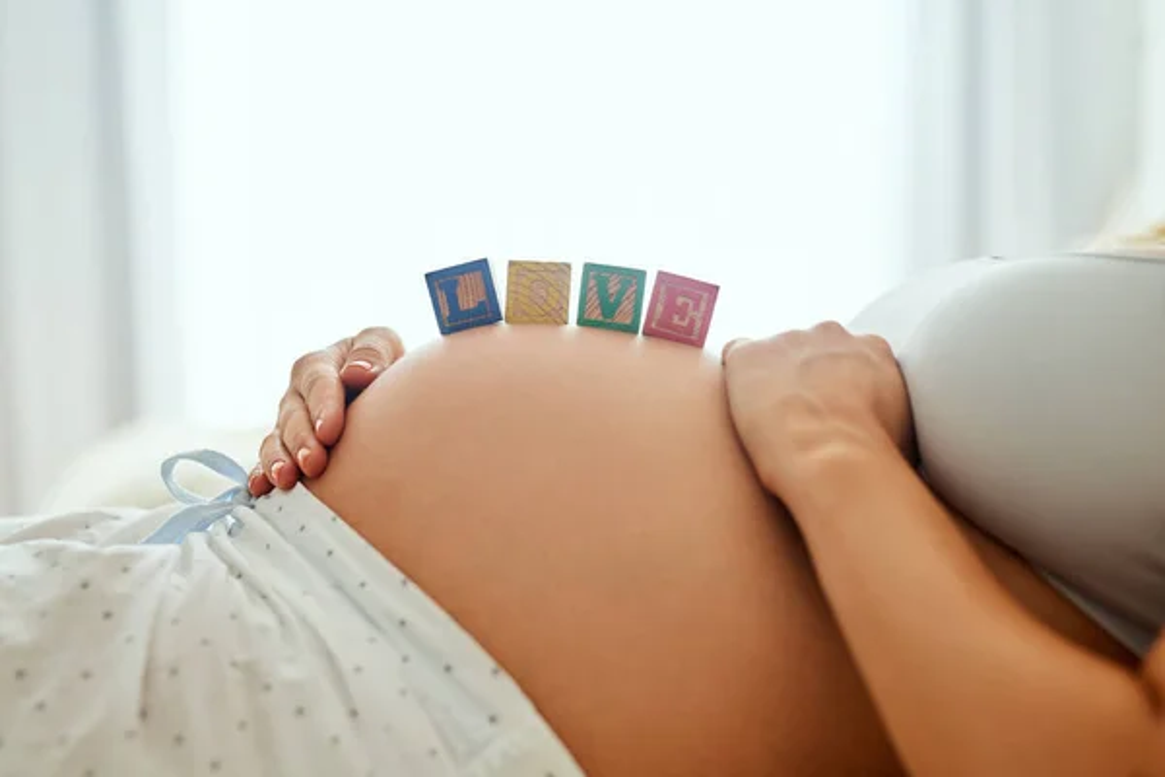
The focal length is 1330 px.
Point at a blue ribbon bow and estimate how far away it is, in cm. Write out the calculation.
Pixel: (199, 504)
Opposite edges: (150, 544), (237, 463)
Size in the image = sqrt((237 - 150)**2 + (544 - 463)**2) = 119 px
Real size ~ 5.7 cm
Distance = focal length * real size / size in the image = 1330 * 5.7 / 119 = 63.7 cm
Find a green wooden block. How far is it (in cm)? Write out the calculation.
Pixel: (612, 298)
Opposite edges: (583, 272), (637, 321)
Size in the image = sqrt((637 - 583)**2 + (321 - 272)**2) = 73 px
Real size ~ 3.5 cm
Distance = focal length * real size / size in the image = 1330 * 3.5 / 73 = 63.8 cm
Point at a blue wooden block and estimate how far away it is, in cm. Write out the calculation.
Pixel: (463, 296)
Opposite edges: (441, 270), (488, 325)
Size in the image = sqrt((488 - 441)**2 + (325 - 270)**2) = 72 px
Real size ~ 3.4 cm
Distance = focal length * real size / size in the image = 1330 * 3.4 / 72 = 62.8 cm
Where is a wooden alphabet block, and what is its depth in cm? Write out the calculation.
Pixel: (680, 309)
Opposite edges: (649, 337), (711, 284)
Size in the image = sqrt((711 - 649)**2 + (337 - 284)**2) = 82 px
Real size ~ 3.8 cm
Distance = focal length * real size / size in the image = 1330 * 3.8 / 82 = 61.6 cm
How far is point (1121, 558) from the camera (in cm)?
49.8
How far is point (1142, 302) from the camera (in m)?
0.498
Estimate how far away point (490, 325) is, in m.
0.641
